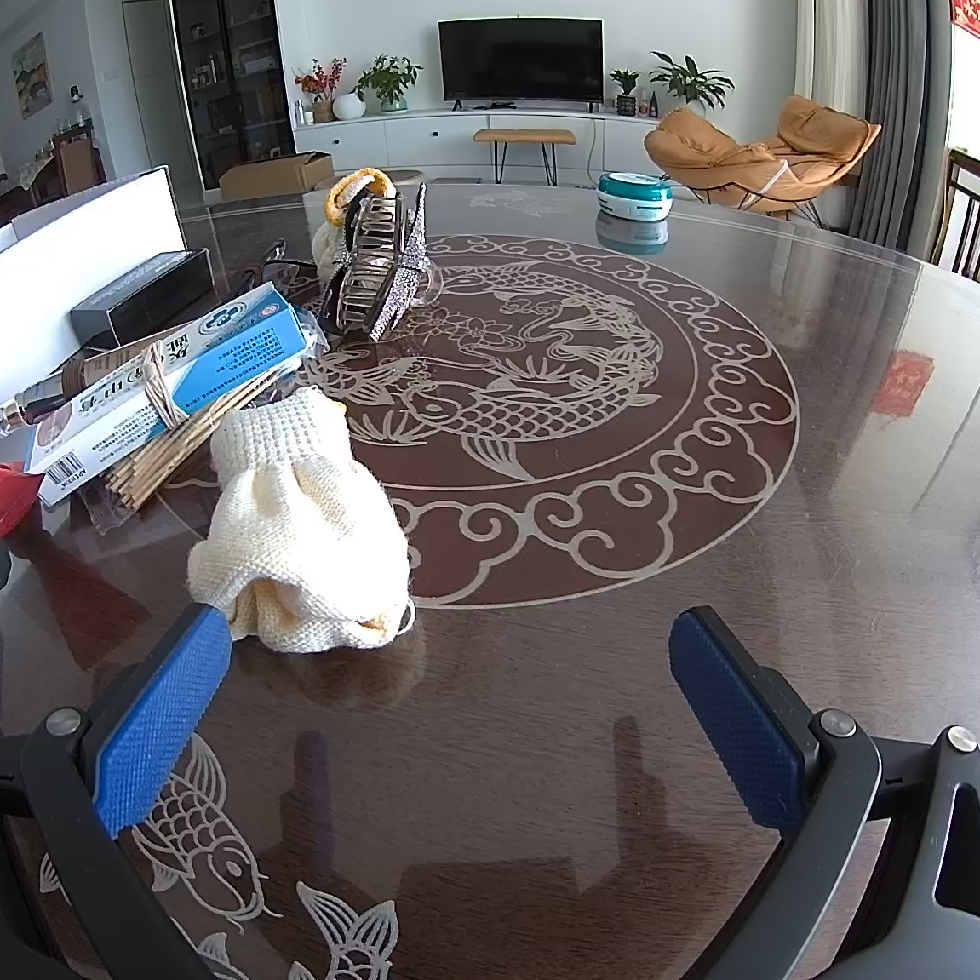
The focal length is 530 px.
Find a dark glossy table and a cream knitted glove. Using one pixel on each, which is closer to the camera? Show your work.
Dark glossy table: pixel (822, 555), depth ≈ 15.5 cm
Cream knitted glove: pixel (302, 530), depth ≈ 12.8 cm
Comparison: 12.8 < 15.5
Closer: cream knitted glove
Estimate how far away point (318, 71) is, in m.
2.483
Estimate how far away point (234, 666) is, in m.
0.145
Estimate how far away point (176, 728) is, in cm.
7.8
